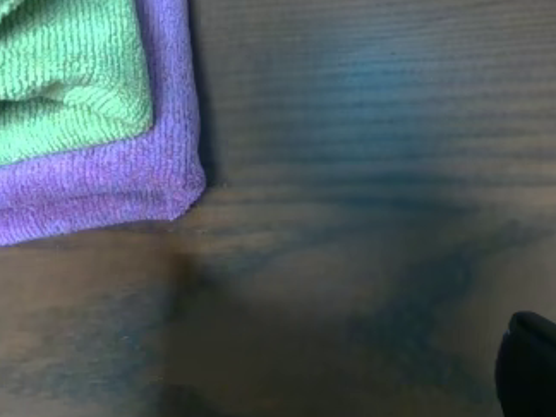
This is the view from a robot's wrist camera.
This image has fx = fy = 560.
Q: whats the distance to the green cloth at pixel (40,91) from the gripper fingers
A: 8.7 cm.
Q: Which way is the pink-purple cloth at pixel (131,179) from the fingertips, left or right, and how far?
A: Left by 3.0 cm.
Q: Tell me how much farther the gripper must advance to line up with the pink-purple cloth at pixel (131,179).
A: 7.7 cm.
